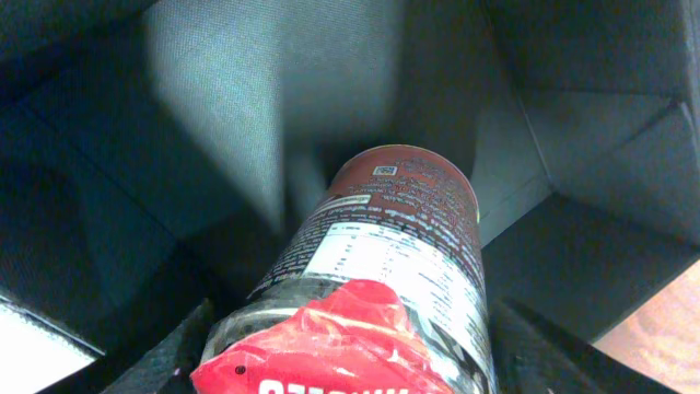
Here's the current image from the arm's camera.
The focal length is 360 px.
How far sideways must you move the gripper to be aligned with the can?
For the can: 1.0 centimetres to the right.

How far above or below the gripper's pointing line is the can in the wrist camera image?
Looks like 2.4 centimetres up.

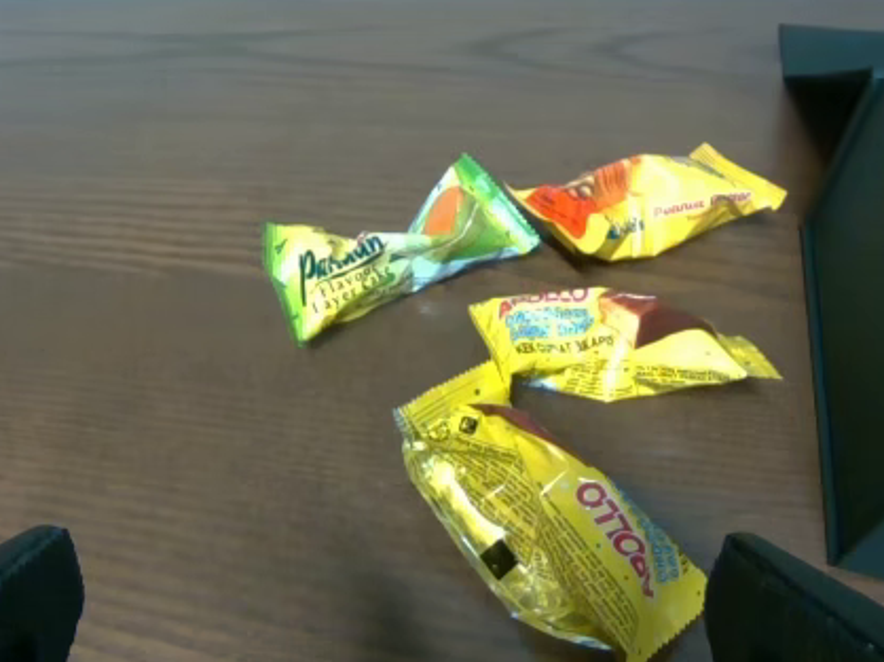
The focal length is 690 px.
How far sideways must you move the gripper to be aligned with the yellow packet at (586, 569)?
For the yellow packet at (586, 569): 5.9 centimetres to the right.

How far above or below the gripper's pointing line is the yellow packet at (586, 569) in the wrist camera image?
Looks like 8.0 centimetres down.

